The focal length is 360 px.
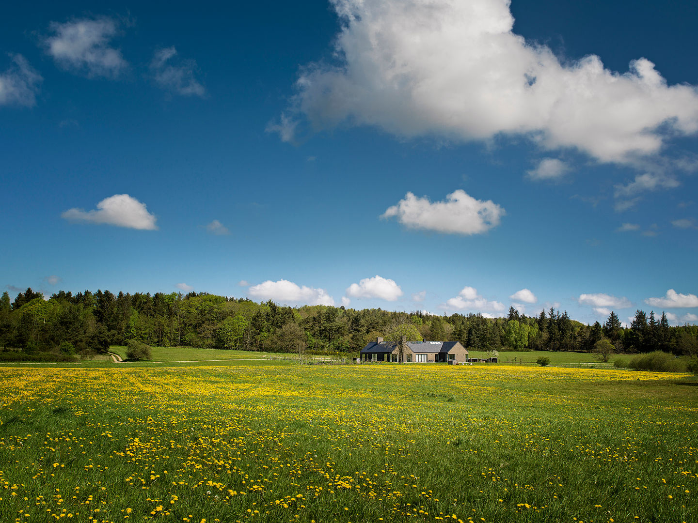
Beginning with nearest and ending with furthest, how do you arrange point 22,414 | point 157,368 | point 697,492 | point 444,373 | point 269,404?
point 697,492 < point 22,414 < point 269,404 < point 157,368 < point 444,373

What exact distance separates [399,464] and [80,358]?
2661 inches

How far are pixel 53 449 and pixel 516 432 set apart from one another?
13994 mm

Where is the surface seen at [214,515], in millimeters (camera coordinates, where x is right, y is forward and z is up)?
(-2289, 6234, -4334)

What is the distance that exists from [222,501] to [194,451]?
309cm

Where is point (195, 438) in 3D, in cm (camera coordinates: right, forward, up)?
(-440, 1046, -508)

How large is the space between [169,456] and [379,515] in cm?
542

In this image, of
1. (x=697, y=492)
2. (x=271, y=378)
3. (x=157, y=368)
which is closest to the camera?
(x=697, y=492)

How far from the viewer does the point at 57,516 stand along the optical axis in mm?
5672

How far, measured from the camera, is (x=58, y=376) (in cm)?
2625

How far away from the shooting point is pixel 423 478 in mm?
8367

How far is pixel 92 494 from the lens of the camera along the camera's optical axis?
6.60 m

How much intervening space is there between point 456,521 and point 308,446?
510cm

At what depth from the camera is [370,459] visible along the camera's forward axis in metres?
9.46

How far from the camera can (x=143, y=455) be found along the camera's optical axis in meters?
8.77

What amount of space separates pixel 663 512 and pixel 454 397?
17322mm

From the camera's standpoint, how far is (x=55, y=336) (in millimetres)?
72062

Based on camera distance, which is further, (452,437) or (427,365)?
(427,365)

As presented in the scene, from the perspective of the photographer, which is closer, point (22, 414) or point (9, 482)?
point (9, 482)

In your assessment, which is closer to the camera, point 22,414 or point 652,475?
point 652,475

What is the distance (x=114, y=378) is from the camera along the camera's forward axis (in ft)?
86.8

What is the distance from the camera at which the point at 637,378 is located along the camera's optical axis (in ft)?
144

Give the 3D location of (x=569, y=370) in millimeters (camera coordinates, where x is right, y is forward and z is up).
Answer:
(36800, 60969, -18177)
